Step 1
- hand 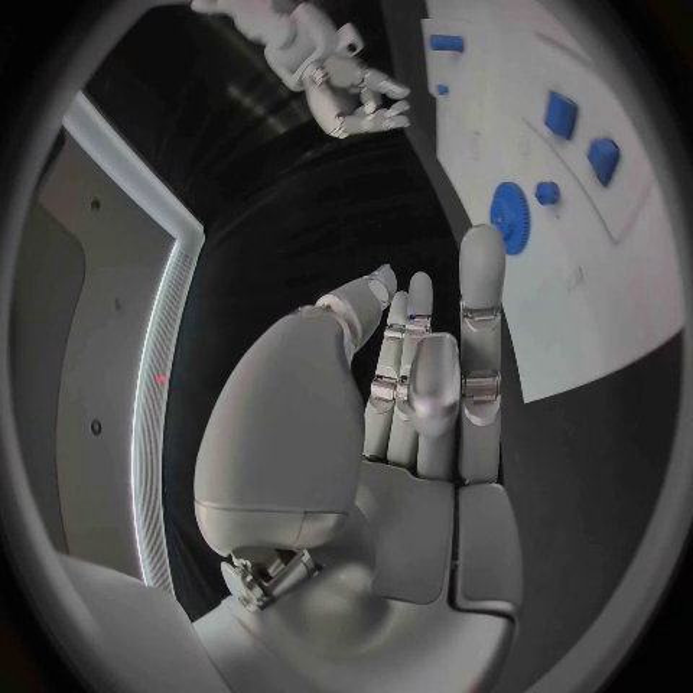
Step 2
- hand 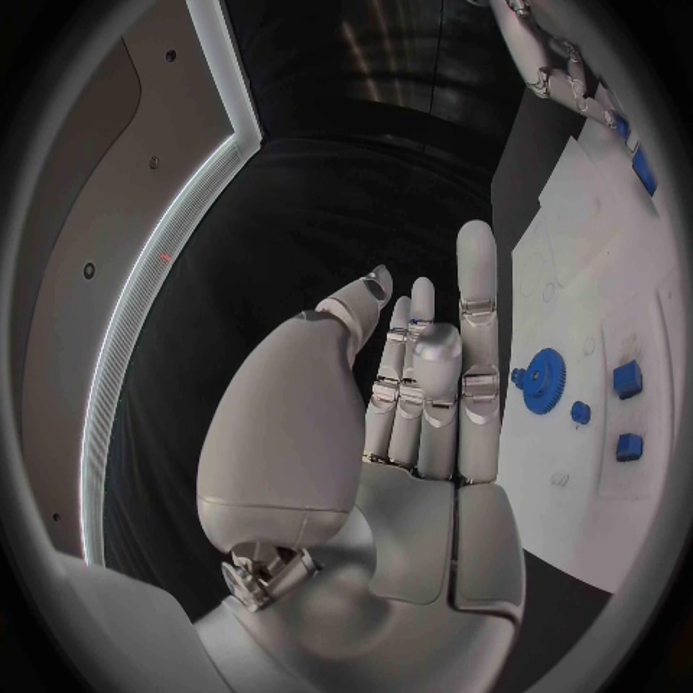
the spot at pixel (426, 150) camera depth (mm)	778
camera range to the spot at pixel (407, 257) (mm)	637
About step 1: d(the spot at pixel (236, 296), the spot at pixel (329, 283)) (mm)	558
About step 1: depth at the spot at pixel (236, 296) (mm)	892
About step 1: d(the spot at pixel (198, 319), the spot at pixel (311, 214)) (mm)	898
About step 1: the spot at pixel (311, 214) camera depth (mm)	825
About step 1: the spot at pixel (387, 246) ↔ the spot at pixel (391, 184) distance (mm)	281
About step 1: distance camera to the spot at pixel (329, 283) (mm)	670
